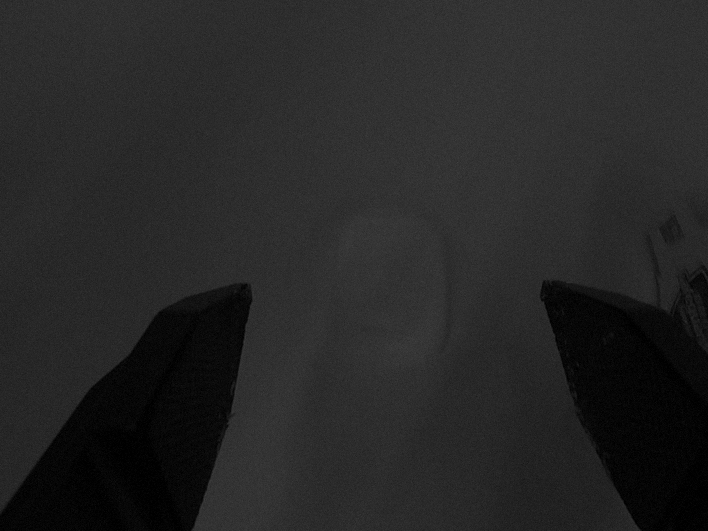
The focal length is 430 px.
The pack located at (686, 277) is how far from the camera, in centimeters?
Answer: Somewhere near 12.5 centimetres.
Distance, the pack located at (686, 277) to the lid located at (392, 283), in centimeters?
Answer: Estimated: 8.6 centimetres.
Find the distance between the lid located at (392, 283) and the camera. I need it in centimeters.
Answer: Around 13.0 centimetres.
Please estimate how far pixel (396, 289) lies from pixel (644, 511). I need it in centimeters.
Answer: My estimate is 7.7 centimetres.
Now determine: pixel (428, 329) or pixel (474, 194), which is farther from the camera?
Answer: Pixel (474, 194).
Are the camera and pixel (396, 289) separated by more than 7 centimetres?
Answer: Yes.
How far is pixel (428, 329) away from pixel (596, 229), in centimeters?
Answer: About 6.3 centimetres apart.
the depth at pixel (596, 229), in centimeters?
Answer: Looks like 13.4 centimetres.
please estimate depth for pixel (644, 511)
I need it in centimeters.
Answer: 6.6 centimetres from the camera.
